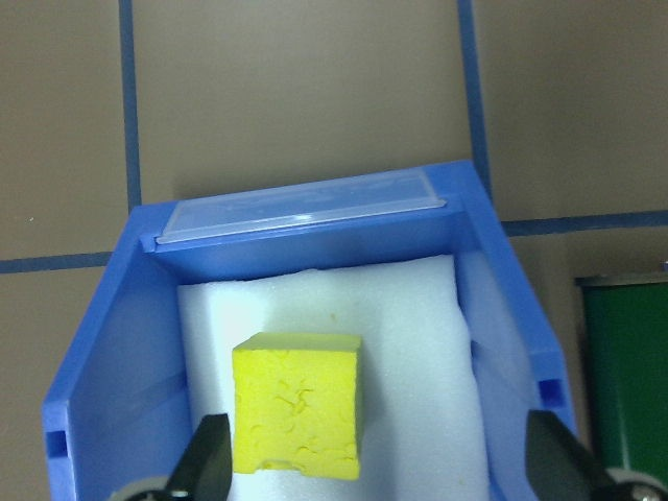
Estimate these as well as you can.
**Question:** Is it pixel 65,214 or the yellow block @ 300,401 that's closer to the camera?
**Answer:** It looks like the yellow block @ 300,401 is nearer.

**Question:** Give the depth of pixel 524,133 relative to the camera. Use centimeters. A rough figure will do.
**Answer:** Pixel 524,133 sits about 31 cm away.

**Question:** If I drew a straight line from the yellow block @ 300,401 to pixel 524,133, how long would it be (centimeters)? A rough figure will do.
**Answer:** Around 22 cm, point to point.

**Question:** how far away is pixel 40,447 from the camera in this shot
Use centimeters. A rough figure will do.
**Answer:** It's 34 cm away.

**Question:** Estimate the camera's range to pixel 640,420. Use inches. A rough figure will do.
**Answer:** Looks like 9 in.

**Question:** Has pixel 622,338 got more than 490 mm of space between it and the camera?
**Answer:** no

